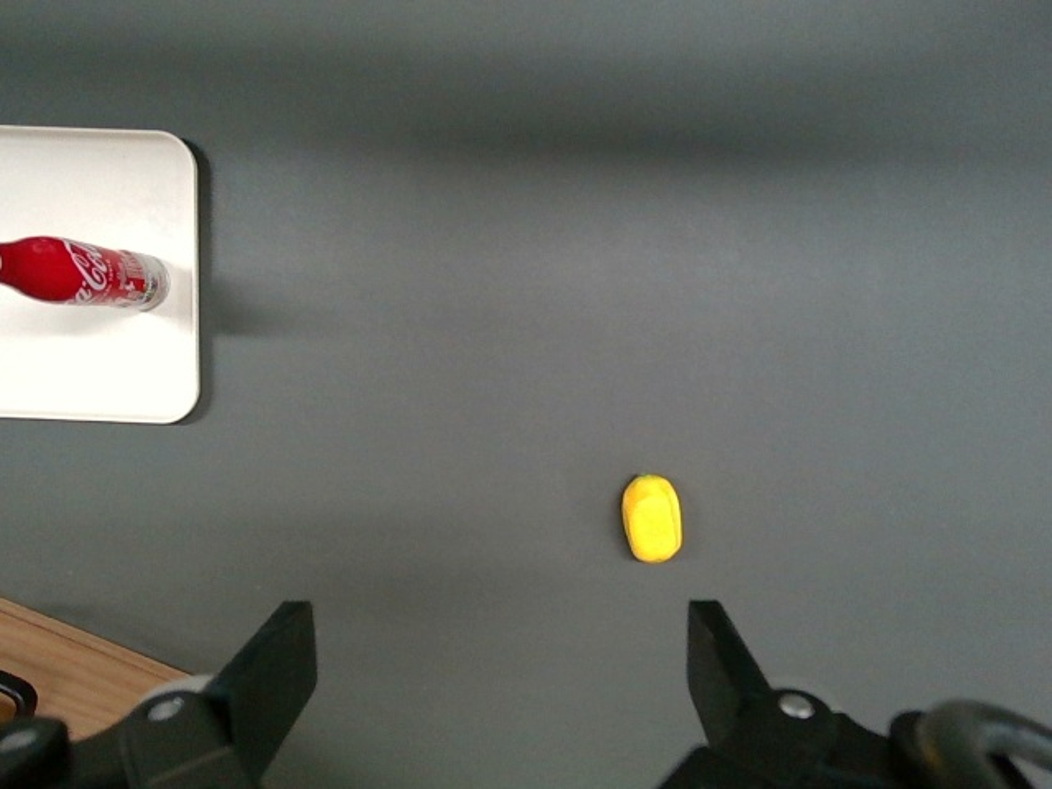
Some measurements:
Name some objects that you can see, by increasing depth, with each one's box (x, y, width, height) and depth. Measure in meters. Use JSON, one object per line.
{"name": "red coca-cola bottle", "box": [0, 237, 169, 74], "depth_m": 0.458}
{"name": "yellow oval object", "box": [621, 475, 61, 89], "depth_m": 0.558}
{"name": "white tray", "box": [0, 127, 199, 297], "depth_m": 0.575}

